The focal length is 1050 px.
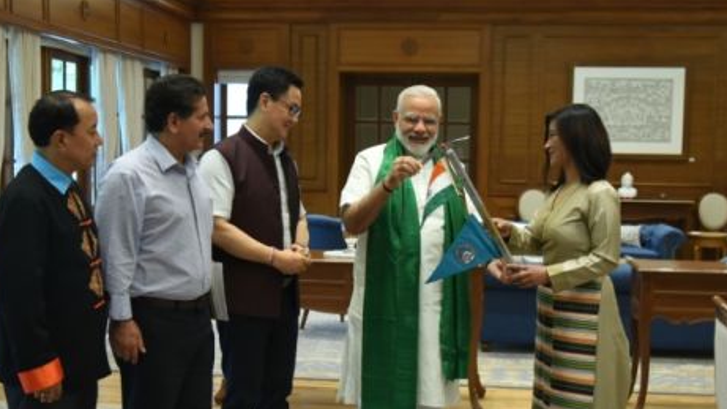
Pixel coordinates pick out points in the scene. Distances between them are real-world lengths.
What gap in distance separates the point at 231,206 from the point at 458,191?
30.9 inches

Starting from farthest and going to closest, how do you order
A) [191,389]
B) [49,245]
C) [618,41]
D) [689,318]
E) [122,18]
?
[618,41]
[122,18]
[689,318]
[191,389]
[49,245]

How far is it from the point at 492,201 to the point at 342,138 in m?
1.83

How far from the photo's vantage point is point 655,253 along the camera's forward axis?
25.6ft

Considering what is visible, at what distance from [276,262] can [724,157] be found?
8966 millimetres

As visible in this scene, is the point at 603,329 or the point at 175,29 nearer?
the point at 603,329

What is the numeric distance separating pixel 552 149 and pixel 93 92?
6.59 m

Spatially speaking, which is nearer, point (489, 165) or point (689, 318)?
point (689, 318)

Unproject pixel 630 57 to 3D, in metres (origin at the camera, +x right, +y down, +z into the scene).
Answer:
(2.87, -1.57, 11.43)

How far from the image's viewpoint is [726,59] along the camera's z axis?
37.4 ft

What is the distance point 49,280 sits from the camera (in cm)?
282

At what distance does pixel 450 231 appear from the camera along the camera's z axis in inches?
145

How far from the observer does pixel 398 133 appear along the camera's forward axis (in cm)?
364

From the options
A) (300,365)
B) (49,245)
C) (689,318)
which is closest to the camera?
(49,245)

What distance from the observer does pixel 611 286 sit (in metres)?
3.64

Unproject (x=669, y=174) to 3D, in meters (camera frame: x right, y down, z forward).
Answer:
(3.29, -0.32, 11.36)

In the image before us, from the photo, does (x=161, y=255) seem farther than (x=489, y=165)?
No

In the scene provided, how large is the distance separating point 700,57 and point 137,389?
374 inches

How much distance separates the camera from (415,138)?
11.7 ft

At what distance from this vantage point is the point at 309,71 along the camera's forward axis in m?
11.8

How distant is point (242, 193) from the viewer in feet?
11.6

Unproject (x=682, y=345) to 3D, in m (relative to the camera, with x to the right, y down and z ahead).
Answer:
(2.08, 0.92, 6.83)

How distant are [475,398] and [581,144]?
7.07 feet
